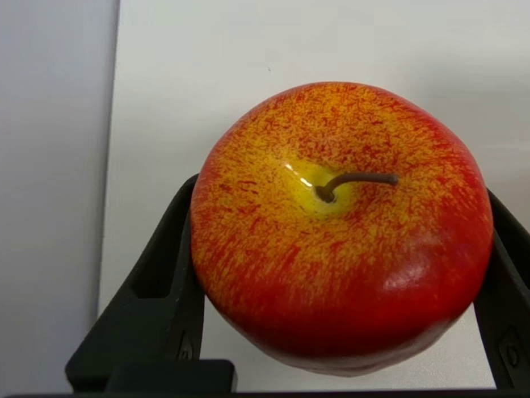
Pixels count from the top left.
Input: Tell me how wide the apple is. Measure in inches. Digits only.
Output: 2.6
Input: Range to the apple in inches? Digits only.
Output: 2.7
